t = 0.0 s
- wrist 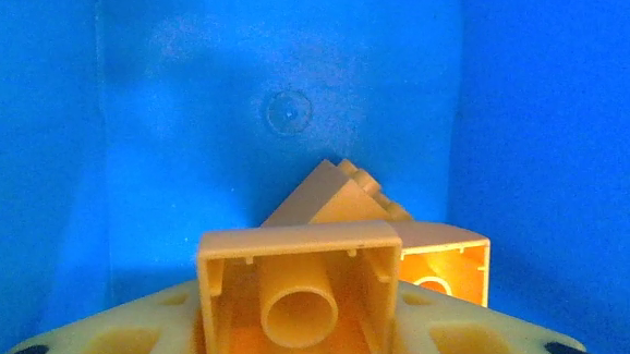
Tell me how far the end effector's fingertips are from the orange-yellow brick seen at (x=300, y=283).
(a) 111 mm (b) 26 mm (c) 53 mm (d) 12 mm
(b) 26 mm
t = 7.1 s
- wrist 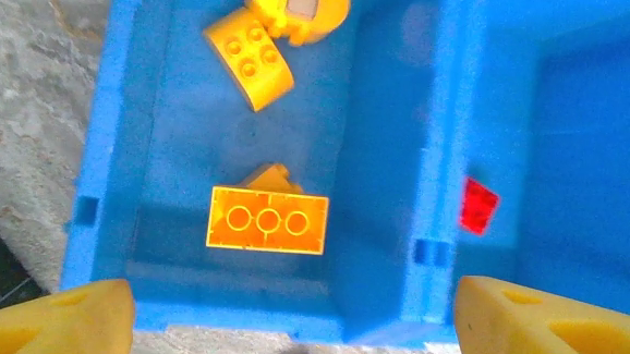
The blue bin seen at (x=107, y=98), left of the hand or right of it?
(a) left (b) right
(a) left
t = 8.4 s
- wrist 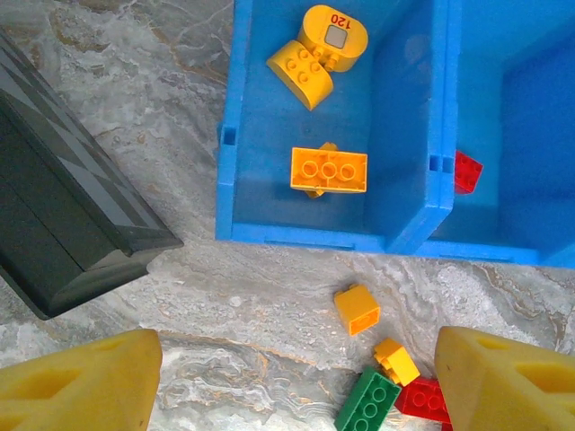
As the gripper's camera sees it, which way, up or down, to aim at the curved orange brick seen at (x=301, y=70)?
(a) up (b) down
(a) up
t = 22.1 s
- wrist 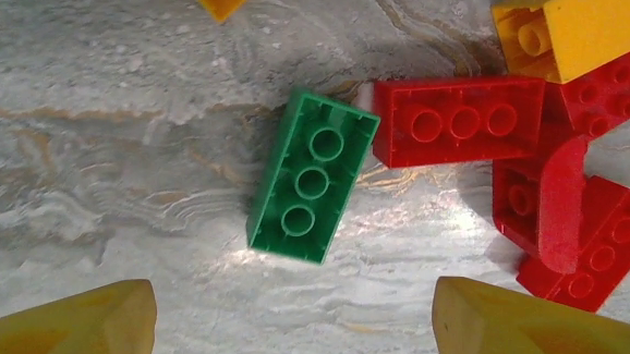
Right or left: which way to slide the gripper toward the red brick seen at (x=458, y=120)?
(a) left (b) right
(b) right
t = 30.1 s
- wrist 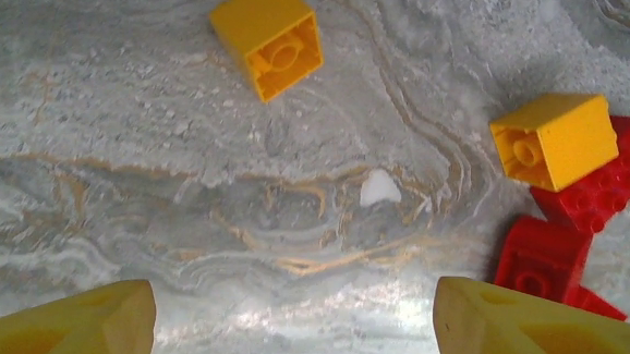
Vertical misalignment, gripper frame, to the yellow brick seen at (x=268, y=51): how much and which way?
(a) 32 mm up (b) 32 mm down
(a) 32 mm up
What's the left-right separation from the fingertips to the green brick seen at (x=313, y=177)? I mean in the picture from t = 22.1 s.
8 mm to the right
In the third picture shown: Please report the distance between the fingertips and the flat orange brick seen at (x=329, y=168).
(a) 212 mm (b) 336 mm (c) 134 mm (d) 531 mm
(a) 212 mm
